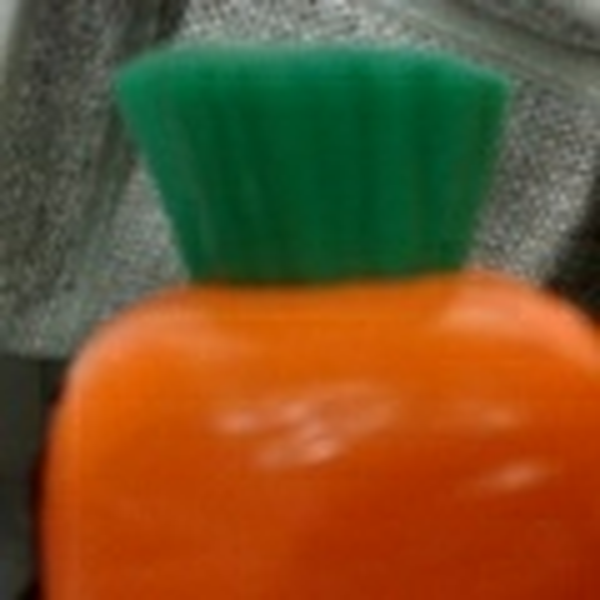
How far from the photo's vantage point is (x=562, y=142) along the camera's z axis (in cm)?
20.3

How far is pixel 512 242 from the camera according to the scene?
7.94 inches

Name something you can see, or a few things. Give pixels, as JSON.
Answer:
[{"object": "carrot", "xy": [312, 437]}]

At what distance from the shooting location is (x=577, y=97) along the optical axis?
0.201 metres

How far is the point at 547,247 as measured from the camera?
0.203m

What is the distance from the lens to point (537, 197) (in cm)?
20.2

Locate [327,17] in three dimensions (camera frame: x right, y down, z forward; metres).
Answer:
(0.001, -0.066, 0.165)

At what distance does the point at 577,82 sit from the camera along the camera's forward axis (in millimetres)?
199

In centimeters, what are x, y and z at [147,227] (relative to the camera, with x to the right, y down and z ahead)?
(-4.7, -2.6, 20.2)

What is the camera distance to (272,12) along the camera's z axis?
0.162 m

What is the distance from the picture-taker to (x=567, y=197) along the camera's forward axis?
0.203 m
